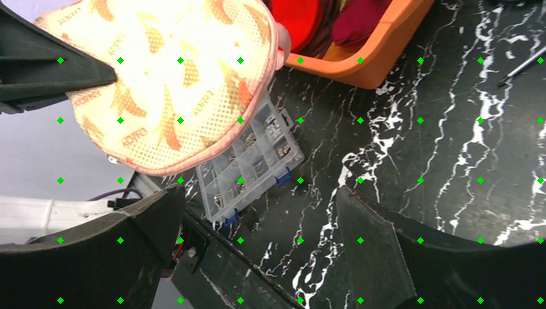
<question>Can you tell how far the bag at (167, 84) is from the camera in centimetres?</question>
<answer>21.6 centimeters</answer>
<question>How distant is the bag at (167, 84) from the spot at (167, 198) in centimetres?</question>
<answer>12.5 centimeters</answer>
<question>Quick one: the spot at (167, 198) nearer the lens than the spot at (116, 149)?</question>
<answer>Yes</answer>
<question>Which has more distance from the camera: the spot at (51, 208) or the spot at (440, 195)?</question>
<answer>The spot at (51, 208)</answer>
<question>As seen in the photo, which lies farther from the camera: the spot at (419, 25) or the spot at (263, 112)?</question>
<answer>The spot at (263, 112)</answer>
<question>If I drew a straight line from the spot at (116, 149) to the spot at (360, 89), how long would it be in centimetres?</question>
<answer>34.1 centimeters</answer>
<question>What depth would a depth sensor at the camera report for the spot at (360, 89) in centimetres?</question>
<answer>42.0 centimeters</answer>
